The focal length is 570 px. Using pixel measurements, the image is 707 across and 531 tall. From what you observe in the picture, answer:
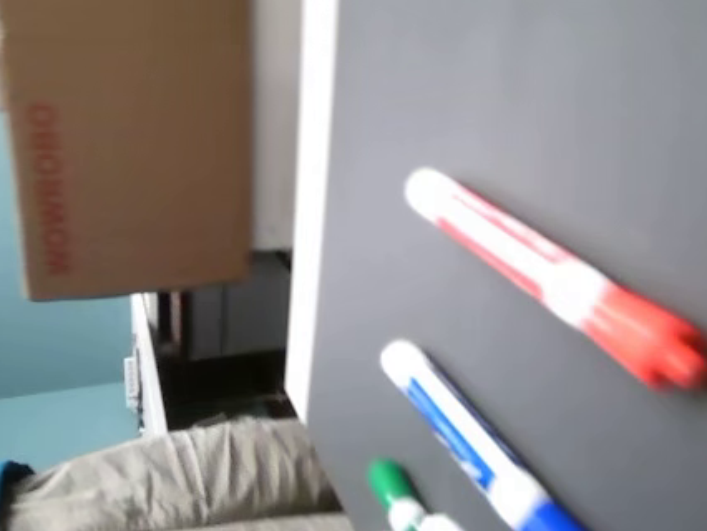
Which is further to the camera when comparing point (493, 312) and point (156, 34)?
point (156, 34)

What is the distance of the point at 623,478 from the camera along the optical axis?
0.504ft

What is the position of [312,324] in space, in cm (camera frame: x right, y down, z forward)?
(-2.8, 4.1, 40.1)

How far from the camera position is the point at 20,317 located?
295.3 cm

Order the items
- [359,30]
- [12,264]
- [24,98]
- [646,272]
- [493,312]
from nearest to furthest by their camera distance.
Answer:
[646,272] < [493,312] < [359,30] < [24,98] < [12,264]

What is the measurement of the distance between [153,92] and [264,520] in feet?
1.668

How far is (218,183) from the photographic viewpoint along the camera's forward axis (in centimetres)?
68.5

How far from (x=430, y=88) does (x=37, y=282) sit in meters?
0.608

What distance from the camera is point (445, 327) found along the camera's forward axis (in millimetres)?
232

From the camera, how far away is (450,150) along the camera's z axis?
21.2 cm

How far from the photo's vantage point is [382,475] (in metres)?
0.284

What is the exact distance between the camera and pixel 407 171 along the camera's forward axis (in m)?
0.245

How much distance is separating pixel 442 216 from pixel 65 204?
0.577 metres

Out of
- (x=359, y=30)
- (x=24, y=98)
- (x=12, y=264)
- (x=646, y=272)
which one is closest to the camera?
(x=646, y=272)

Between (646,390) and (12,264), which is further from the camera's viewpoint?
(12,264)

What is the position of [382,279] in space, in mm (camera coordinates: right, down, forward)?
(14, 7, 282)

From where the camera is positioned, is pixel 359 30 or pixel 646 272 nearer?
pixel 646 272

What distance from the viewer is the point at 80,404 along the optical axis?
317.6cm

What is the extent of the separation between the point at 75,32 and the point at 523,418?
1.974 feet

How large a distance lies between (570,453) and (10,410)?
3520mm

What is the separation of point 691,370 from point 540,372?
62 mm

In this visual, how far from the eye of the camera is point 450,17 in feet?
0.654

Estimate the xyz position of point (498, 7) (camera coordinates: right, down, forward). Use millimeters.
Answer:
(45, -80, 175)
